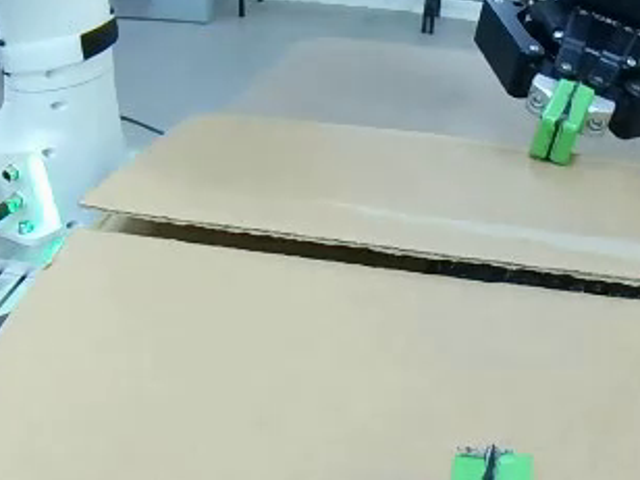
<question>I'd like to know the distance between the surface at (165, 44) and the surface at (88, 117). Say it as you would aloud.</question>
<answer>three hundred four centimetres</answer>
<question>I'd like to know the distance between the surface at (568, 354) and the surface at (183, 94). Say it as you would aloud.</question>
<answer>two hundred ninety-two centimetres</answer>
<question>I'd like to know the distance between the surface at (73, 225) and the surface at (402, 437). Say it as you would aloud.</question>
<answer>sixty-one centimetres</answer>
<question>Which is the more faraway one, the surface at (73, 225) or the surface at (165, 44)?</question>
<answer>the surface at (165, 44)</answer>
<question>At what distance from the camera does the surface at (568, 354) appear? Say it as you would aloud.</question>
<answer>nineteen centimetres</answer>
<question>What's the depth of the surface at (183, 94) in this frame? Say it as you would aloud.</question>
<answer>two hundred ninety-eight centimetres</answer>
<question>how far away is the surface at (215, 21) from the camera in this shot
Say it as you would aloud.</question>
<answer>three hundred eighty-eight centimetres</answer>
<question>Judge whether the surface at (402, 437) lies more than 7 centimetres away from the camera. Write 1 for yes and 0 for no.</question>
<answer>1</answer>
